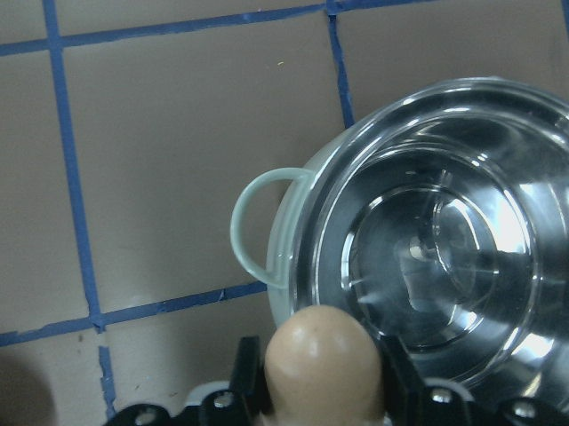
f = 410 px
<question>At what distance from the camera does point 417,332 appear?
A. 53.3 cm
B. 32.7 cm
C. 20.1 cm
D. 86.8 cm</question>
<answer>B.</answer>
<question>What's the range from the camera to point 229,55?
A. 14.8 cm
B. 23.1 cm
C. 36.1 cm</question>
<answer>C.</answer>
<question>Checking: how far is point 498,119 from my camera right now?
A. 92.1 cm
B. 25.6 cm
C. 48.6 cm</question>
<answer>B.</answer>
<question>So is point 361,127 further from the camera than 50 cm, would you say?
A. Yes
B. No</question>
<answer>B.</answer>
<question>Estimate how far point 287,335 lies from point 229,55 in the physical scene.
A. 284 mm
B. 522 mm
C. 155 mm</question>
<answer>A.</answer>
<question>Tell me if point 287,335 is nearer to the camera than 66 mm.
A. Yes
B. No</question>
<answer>B.</answer>
